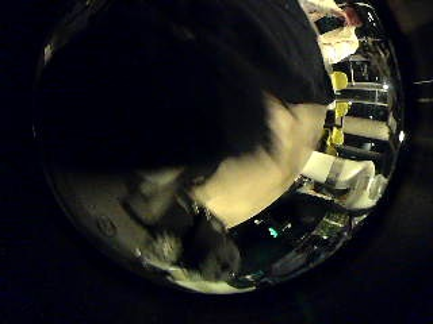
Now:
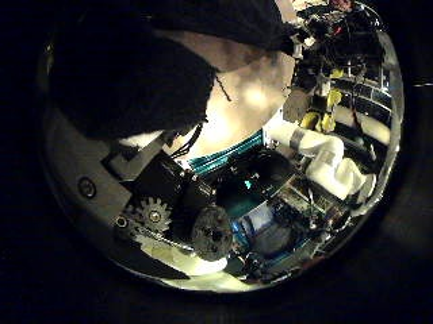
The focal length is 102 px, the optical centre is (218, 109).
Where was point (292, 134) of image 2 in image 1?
[330, 170]
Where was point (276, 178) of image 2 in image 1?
[309, 221]
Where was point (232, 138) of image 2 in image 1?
[270, 202]
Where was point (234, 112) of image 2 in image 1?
[281, 170]
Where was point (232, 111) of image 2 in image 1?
[278, 169]
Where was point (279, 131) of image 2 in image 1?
[314, 169]
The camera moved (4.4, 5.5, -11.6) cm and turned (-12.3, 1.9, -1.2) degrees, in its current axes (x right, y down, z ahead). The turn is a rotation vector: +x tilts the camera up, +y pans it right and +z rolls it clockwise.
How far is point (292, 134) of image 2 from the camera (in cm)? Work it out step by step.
Same point in image 1: (330, 170)
Lens distortion: too large to triangulate
Depth ≈ 31.9 cm
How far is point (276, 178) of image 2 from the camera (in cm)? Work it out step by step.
Same point in image 1: (309, 221)
Lens distortion: too large to triangulate
Depth ≈ 29.3 cm
